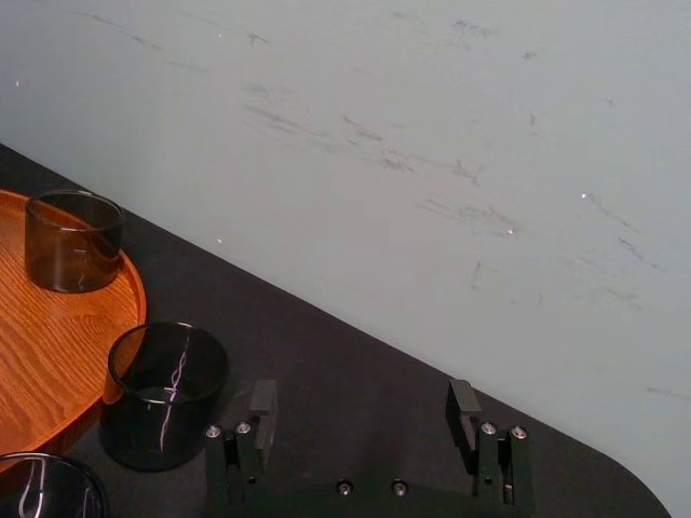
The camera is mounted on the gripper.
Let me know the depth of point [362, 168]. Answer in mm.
About 392 millimeters from the camera.

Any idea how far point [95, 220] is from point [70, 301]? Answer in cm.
Around 7.5 centimeters, point to point.

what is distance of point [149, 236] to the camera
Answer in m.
Depth: 0.446 meters.

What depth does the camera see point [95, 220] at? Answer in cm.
Roughly 35.8 centimeters from the viewpoint.

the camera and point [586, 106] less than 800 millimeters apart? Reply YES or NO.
YES.

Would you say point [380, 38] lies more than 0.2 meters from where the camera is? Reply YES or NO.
YES.

